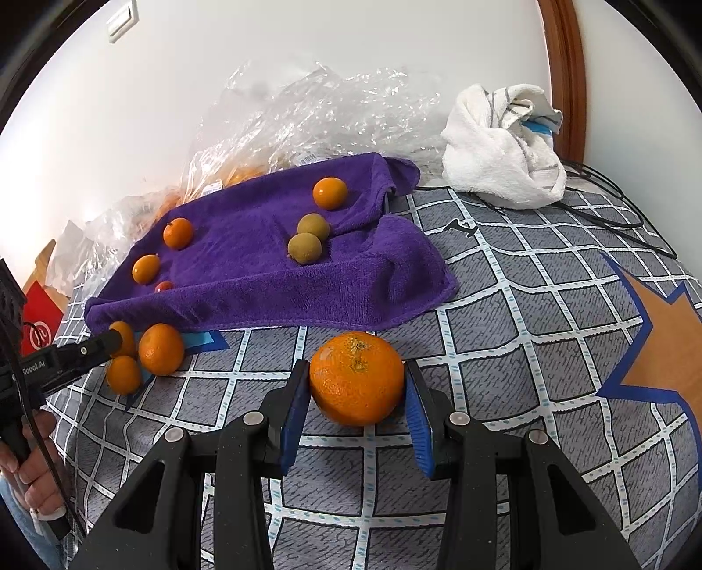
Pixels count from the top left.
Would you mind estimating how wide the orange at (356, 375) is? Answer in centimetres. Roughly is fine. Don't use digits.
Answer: four centimetres
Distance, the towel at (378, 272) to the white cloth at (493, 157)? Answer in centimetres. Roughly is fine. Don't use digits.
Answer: sixteen centimetres
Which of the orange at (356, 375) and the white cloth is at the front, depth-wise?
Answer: the orange
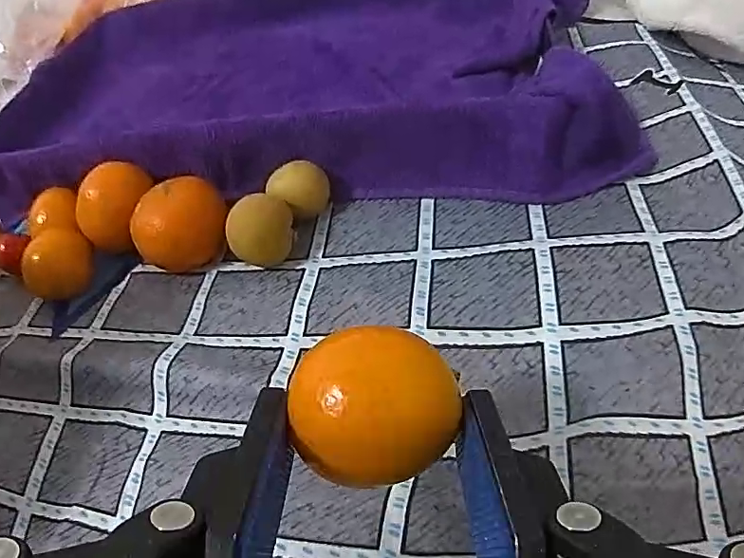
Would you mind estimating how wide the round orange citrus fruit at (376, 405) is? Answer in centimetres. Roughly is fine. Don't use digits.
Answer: three centimetres
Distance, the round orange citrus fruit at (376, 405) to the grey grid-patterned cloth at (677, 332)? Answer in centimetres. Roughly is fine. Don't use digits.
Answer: twelve centimetres
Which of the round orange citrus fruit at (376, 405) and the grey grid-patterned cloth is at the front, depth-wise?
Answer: the round orange citrus fruit
